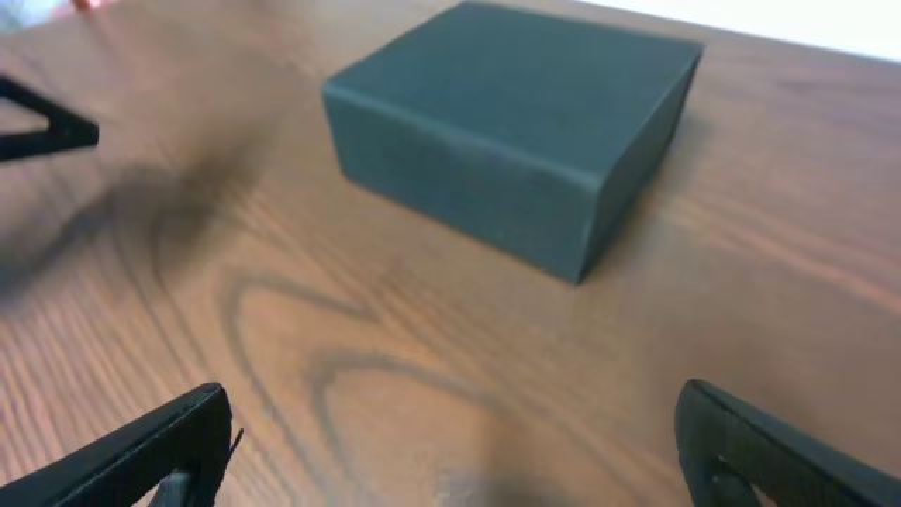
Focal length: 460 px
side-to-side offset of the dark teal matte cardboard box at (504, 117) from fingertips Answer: right: 1.3 in
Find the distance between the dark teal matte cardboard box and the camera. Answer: 10.4 in
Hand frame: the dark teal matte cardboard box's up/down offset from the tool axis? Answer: up: 1.3 in
